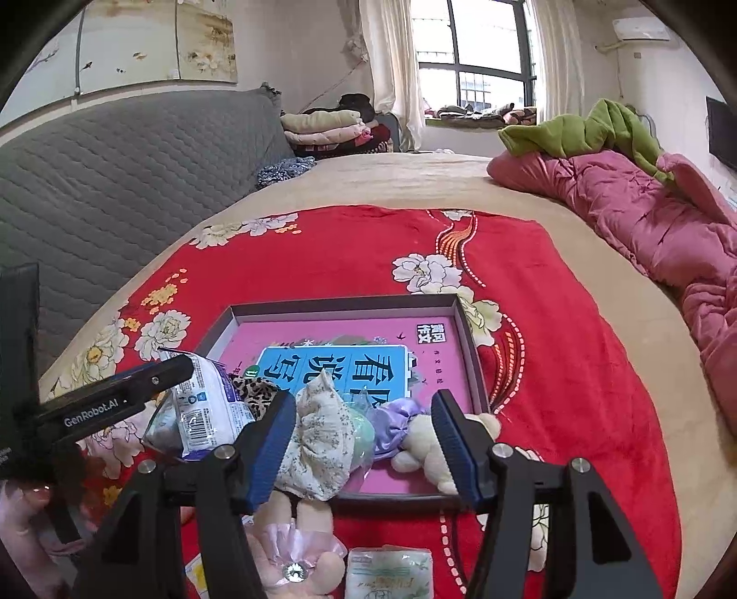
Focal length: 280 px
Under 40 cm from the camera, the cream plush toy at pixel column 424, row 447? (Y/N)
Y
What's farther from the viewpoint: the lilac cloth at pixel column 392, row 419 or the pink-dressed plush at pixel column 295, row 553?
the lilac cloth
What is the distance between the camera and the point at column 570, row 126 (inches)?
22.3 in
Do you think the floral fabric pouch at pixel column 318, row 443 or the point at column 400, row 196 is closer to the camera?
the floral fabric pouch at pixel column 318, row 443
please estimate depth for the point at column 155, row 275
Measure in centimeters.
48.9 cm
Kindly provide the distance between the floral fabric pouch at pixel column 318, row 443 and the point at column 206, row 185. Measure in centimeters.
105.6 cm
